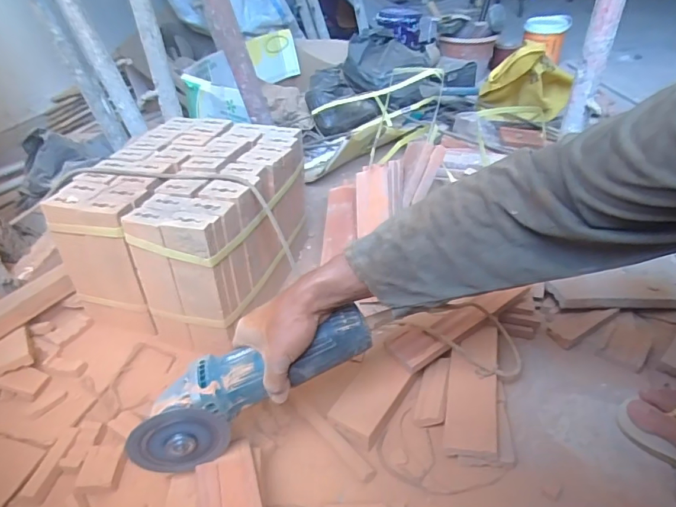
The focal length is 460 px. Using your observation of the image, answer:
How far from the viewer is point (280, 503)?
54.0 centimetres

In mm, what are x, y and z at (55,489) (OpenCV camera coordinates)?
(-340, 283, 551)

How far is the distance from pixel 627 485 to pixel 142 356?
0.669 meters

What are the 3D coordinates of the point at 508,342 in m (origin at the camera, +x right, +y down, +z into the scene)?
(0.250, 0.131, 0.675)

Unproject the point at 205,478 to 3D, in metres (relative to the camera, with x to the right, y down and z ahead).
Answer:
(-0.141, 0.239, 0.486)

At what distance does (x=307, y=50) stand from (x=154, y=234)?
109.2 cm

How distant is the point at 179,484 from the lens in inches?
19.73

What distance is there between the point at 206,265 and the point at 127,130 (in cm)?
57.6

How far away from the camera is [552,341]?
0.705 m

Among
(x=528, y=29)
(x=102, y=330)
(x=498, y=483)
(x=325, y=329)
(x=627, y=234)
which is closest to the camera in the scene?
(x=627, y=234)

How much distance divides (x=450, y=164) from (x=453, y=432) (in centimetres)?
62.4

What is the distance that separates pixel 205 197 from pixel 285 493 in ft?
1.298

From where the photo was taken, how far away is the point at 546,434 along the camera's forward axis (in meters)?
0.587

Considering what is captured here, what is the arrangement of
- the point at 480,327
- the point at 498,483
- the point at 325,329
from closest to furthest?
the point at 325,329, the point at 498,483, the point at 480,327

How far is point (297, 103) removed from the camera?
1388 mm

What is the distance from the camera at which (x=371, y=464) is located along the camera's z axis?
56.3cm

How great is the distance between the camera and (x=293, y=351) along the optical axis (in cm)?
45.8

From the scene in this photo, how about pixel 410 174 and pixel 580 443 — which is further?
pixel 410 174

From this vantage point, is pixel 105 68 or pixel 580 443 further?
pixel 105 68

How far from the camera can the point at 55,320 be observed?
0.766 m

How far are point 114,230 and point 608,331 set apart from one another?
2.428ft

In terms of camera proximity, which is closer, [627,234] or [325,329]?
[627,234]

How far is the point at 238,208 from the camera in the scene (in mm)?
641
